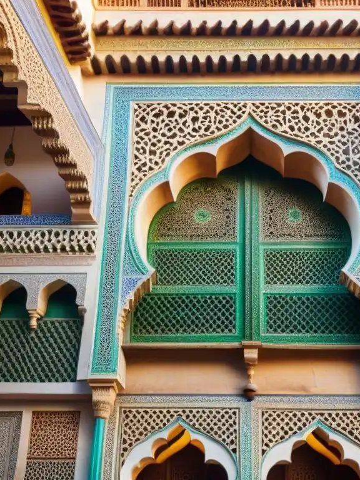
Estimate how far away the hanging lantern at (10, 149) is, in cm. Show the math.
Edges: (13, 127), (12, 165)
Real size ≈ 33.4 cm
Size in pixels = sqrt((13 - 12)^2 + (165 - 127)^2) = 38 px
Focal length ≈ 690 px
Depth = focal length * real size / size in pixels = 690 * 33.4 / 38 = 606.5 cm
